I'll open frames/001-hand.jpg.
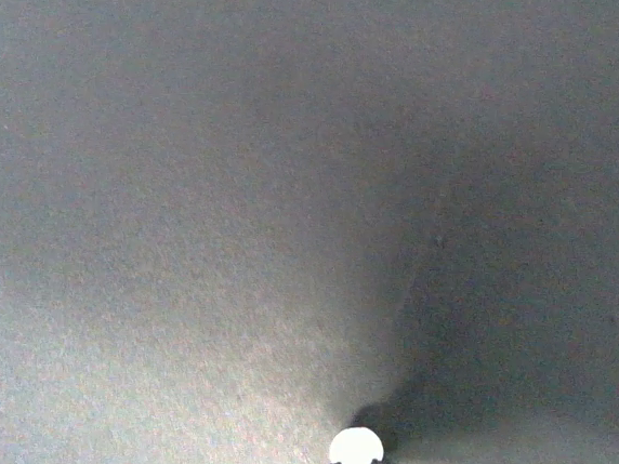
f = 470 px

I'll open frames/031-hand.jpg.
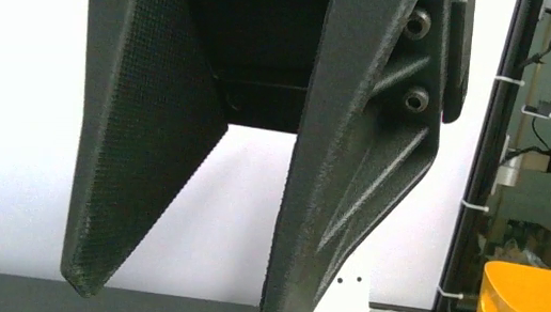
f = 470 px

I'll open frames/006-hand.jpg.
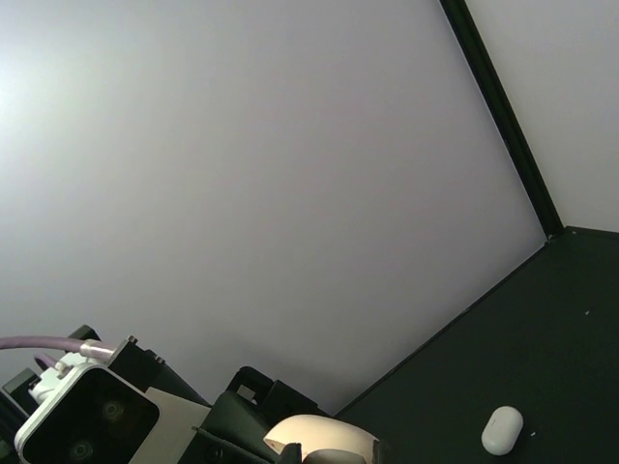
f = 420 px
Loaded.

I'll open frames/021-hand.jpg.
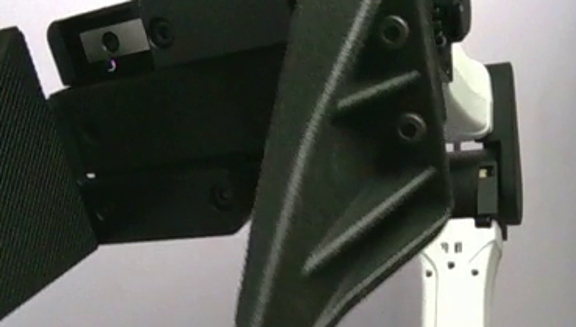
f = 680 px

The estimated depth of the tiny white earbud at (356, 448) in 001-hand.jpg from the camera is 0.11 m.
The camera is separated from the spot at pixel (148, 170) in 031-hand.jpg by 0.13 m.
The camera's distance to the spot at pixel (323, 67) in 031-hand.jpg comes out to 0.10 m.
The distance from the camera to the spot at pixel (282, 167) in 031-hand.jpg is 0.70 m.
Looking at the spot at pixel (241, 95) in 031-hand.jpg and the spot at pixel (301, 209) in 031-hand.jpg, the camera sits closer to the spot at pixel (301, 209) in 031-hand.jpg.
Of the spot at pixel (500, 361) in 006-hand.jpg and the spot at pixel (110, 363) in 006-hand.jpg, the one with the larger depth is the spot at pixel (500, 361) in 006-hand.jpg.
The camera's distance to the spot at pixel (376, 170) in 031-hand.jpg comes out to 0.12 m.
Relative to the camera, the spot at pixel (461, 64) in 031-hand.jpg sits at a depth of 0.14 m.
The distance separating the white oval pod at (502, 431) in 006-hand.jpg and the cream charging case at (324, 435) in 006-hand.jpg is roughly 0.48 m.
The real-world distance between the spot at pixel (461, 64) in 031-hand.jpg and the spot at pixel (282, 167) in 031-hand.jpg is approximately 0.57 m.
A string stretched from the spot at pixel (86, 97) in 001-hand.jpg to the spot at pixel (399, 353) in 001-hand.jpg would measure 0.11 m.
